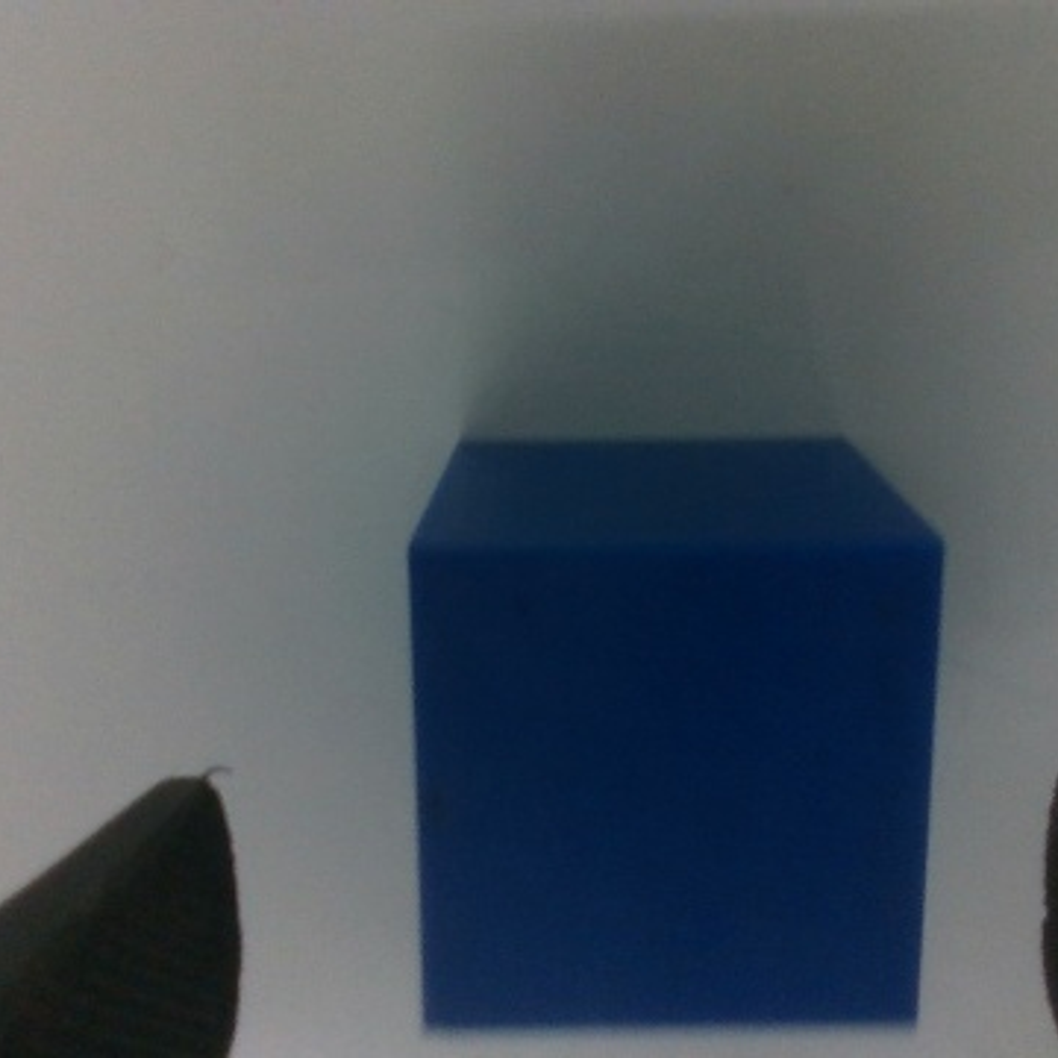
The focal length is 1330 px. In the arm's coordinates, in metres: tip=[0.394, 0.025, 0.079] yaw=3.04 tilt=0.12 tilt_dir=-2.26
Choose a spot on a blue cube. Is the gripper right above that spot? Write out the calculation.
Blue cube: pixel (674, 589)
Going straight down, the gripper lands at: (615, 760)
Error right in the picture: about 0.007 m
Error up in the picture: about 0.019 m
Picture right, in the arm's axes = (cos(yaw), sin(yaw)) = (cos(3.04), sin(3.04)) = (-0.995, 0.101)
Picture up, in the arm's axes = (-sin(yaw), cos(yaw)) = (-0.101, -0.995)
Move = error right * picture right + error up * picture up = 0.007 * (-0.995, 0.101) + 0.019 * (-0.101, -0.995) = (-0.009, -0.018) m
New position = tip + move = (0.394, 0.025) + (-0.009, -0.018) = (0.385, 0.007) m
Distance to move = sqrt((-0.009)^2 + (-0.018)^2) = 0.02012 m
Lined up (within 0.02 m)? 0.02012 >= 0.02, so no
